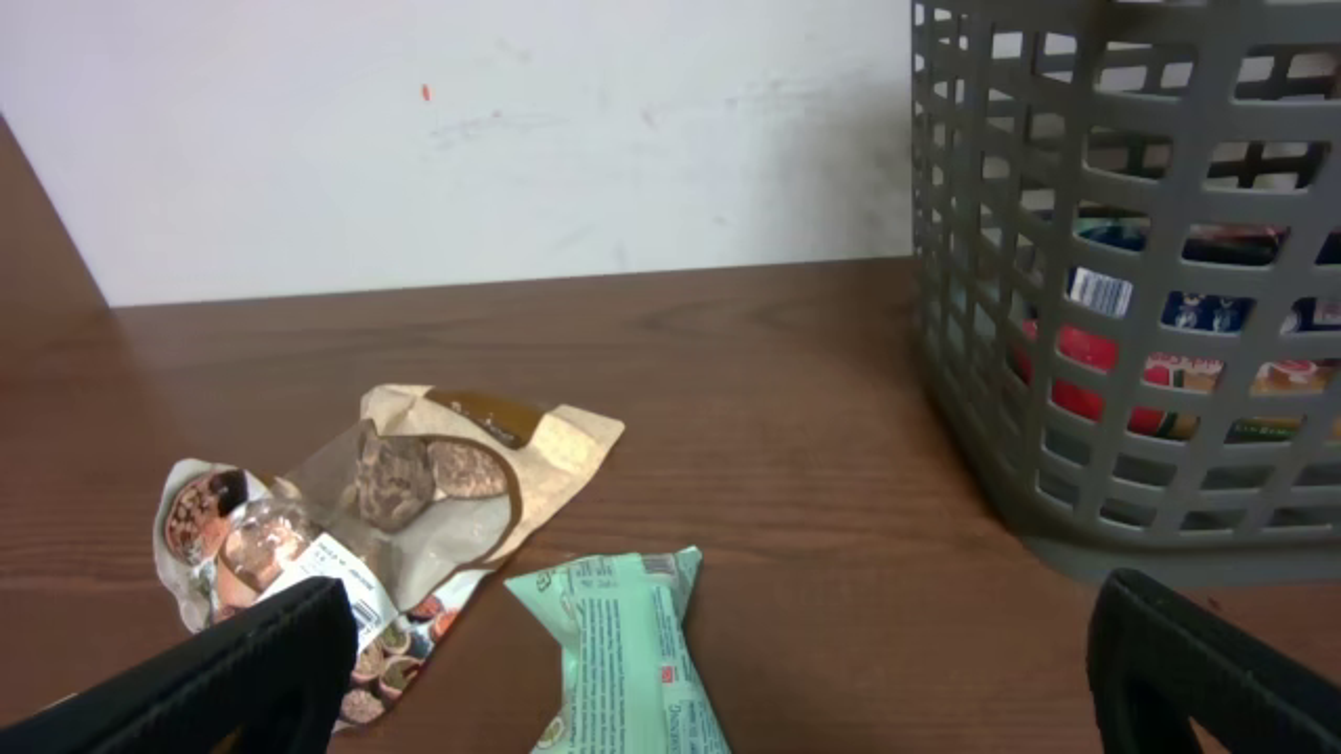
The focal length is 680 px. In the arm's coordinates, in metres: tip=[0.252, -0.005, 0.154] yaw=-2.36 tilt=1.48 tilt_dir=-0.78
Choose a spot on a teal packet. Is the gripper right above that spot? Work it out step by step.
Teal packet: pixel (608, 600)
Where the gripper would land: below the image
Gap right in the image: about -0.032 m
Gap up in the image: about 0.108 m
Image right, in the arm's axes = (cos(yaw), sin(yaw)) = (cos(-2.36), sin(-2.36)) = (-0.710, -0.704)
Image up, in the arm's axes = (-sin(yaw), cos(yaw)) = (0.704, -0.710)
Move = gap right * image right + gap up * image up = -0.032 * (-0.710, -0.704) + 0.108 * (0.704, -0.710) = (0.099, -0.054) m
Goal = tip + move = (0.252, -0.005) + (0.099, -0.054) = (0.351, -0.059) m
Distance to move = sqrt(0.099^2 + (-0.054)^2) = 0.113 m
Lined up (within 0.02 m)? 0.113 >= 0.02, so no
